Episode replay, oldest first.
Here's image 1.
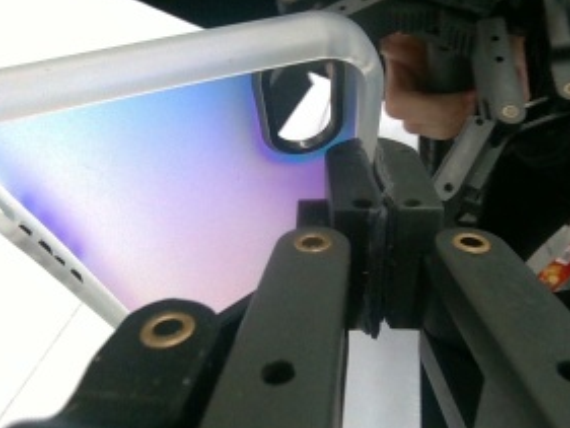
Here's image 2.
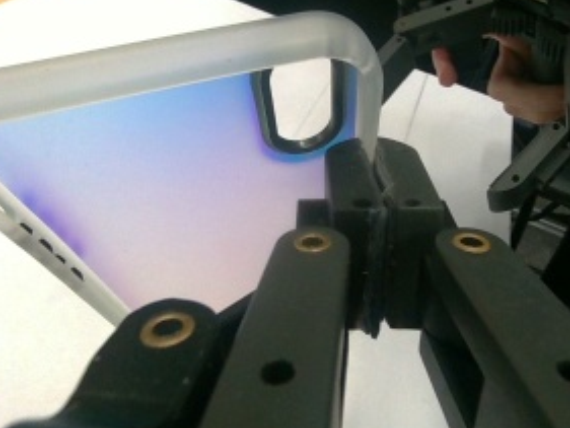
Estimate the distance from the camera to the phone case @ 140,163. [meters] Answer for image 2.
0.118 m
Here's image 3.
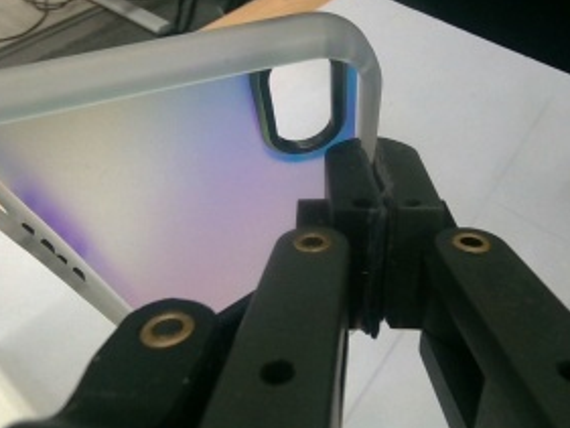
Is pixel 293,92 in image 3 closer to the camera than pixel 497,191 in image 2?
No
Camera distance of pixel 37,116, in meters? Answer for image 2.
0.099 m
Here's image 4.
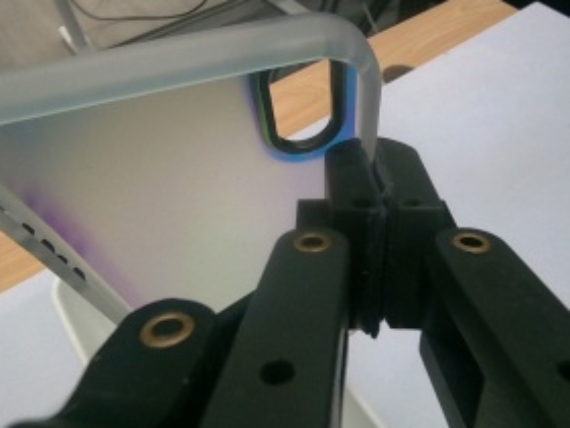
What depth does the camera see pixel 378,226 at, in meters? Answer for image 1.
0.086 m
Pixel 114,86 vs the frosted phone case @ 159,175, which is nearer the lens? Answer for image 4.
Pixel 114,86
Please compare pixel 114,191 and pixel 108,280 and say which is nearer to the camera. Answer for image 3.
Pixel 114,191
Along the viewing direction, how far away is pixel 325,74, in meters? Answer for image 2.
0.460 m
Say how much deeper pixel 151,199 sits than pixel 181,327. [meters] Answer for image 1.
0.066 m
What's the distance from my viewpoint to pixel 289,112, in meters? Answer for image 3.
0.434 m
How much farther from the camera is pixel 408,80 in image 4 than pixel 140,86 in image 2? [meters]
0.385 m
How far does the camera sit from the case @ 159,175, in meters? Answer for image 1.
0.126 m
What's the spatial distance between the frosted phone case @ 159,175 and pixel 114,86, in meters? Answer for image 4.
0.037 m
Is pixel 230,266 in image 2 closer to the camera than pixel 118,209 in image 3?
No
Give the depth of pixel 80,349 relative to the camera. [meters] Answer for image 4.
0.219 m
